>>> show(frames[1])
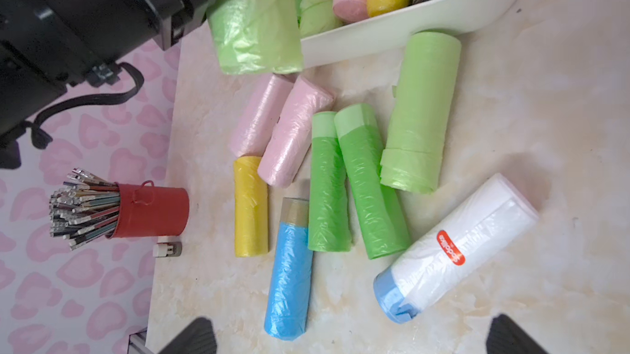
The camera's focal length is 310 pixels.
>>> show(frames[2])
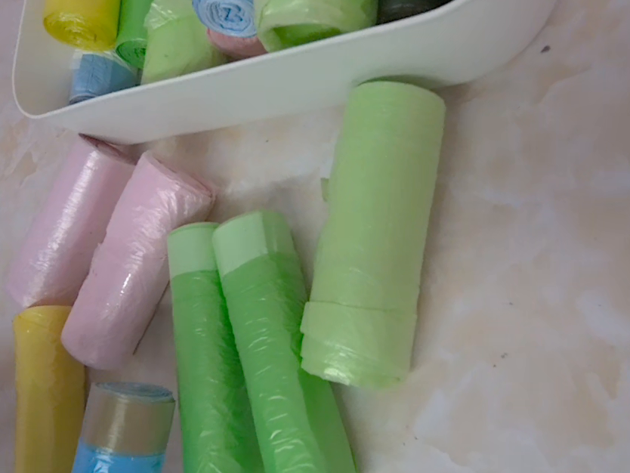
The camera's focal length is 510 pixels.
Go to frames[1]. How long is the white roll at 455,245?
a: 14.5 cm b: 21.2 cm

a

